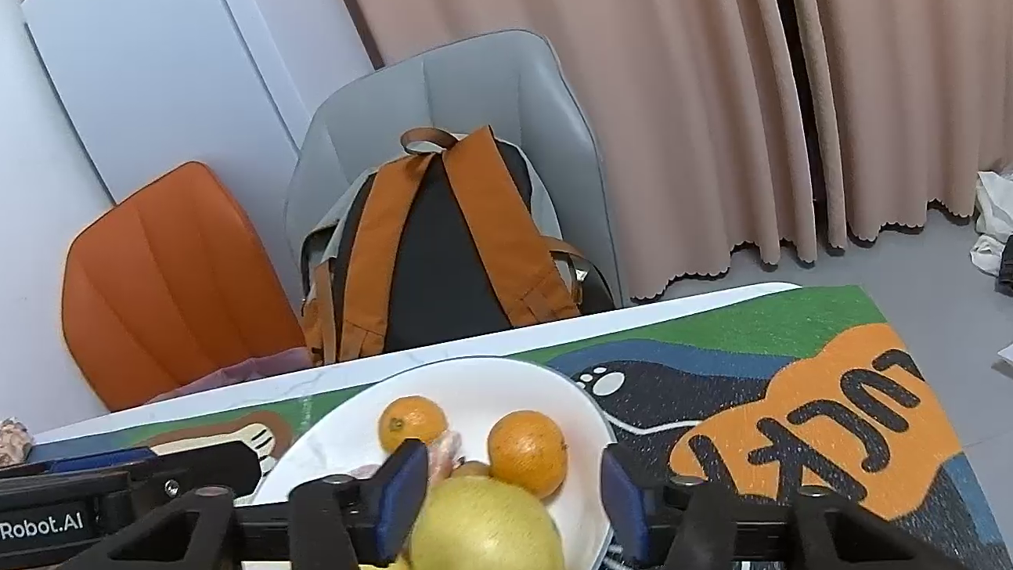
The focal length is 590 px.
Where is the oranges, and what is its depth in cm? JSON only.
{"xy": [528, 451], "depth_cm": 25.7}
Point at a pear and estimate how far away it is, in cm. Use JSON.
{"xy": [488, 549], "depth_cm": 20.1}
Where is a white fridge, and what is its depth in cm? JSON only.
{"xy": [182, 32], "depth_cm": 84.6}
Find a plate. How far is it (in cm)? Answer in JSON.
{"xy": [578, 400], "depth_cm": 28.0}
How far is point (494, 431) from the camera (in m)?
0.271
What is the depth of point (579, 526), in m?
0.232
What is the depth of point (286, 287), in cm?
104.6
